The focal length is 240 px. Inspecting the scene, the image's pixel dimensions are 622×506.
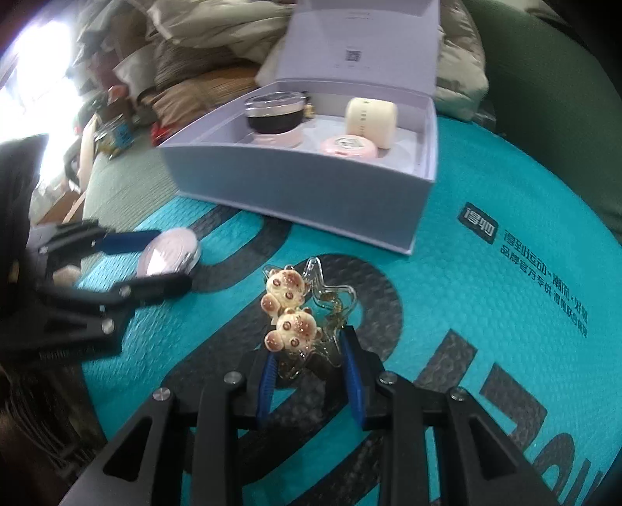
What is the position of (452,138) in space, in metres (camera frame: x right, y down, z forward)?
(0.203, -0.184, 0.255)

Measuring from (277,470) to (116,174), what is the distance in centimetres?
45.9

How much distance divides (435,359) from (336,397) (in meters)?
0.06

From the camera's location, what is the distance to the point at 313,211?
156mm

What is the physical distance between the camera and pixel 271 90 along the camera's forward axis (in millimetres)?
266

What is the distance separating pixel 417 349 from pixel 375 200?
0.287ft

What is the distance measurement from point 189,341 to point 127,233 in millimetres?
95

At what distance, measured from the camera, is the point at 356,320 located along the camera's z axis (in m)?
0.13

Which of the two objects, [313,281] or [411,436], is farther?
[313,281]

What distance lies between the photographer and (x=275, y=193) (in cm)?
15.7

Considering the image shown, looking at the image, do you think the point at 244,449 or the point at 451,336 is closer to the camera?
the point at 244,449

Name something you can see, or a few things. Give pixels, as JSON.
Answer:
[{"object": "small jar", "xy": [119, 134]}]

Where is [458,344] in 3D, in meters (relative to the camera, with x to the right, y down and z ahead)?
(0.089, 0.044, 0.116)

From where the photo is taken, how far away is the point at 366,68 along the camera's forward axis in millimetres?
220

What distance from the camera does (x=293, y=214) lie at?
0.549ft

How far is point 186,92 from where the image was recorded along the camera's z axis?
294 millimetres

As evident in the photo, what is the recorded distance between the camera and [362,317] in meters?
0.13

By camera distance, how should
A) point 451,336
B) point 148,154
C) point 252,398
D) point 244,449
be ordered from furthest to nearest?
point 148,154
point 451,336
point 244,449
point 252,398
